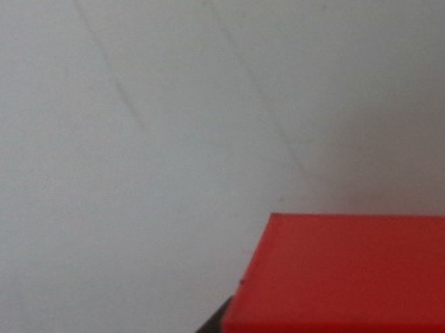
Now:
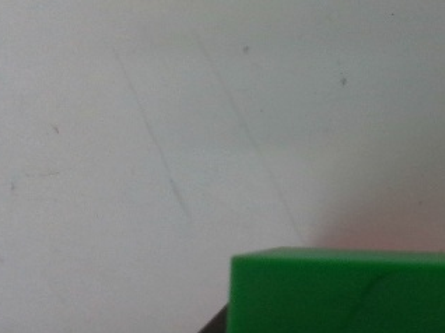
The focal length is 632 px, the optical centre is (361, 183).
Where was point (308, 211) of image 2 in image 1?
[306, 123]
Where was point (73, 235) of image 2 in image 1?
[2, 158]
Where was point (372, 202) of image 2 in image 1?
[392, 109]
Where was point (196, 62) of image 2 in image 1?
out of view
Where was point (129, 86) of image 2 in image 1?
out of view
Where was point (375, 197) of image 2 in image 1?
[396, 103]
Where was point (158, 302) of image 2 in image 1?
[122, 240]
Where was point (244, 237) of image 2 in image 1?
[223, 157]
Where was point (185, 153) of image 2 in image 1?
[134, 45]
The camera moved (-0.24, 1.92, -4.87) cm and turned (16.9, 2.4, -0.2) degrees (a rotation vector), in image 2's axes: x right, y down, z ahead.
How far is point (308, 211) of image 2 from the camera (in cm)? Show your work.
In image 1: (306, 123)
Lens distortion: small
Corrected for the turn = (306, 123) rotated by (-16.9, -2.4, 0.2) degrees = (278, 311)
Parallax in y = 311 - 211 = 100 px
Pixels from centre = 311 - 183 = 128 px
Depth = (focal length * move down - pixels from centre * move ahead) / parallax = (632 * 1.92 - 128 * (-4.87)) / 100 = (1213.44 - (-623.36)) / 100 = 1836.8 / 100 = 18.4 cm
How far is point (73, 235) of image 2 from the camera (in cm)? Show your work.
In image 1: (2, 158)
Lens distortion: small
Corrected for the turn = (2, 158) rotated by (-16.9, -2.4, 0.2) degrees = (-47, 348)
Parallax in x = -47 - 73 = -120 px
Pixels from centre = -47 - 361 = -408 px
Depth = (focal length * move right - pixels from centre * move ahead) / parallax = (632 * (-0.24) - (-408) * (-4.87)) / (-120) = (-151.68 - 1986.96) / (-120) = -2138.64 / (-120) = 17.8 cm
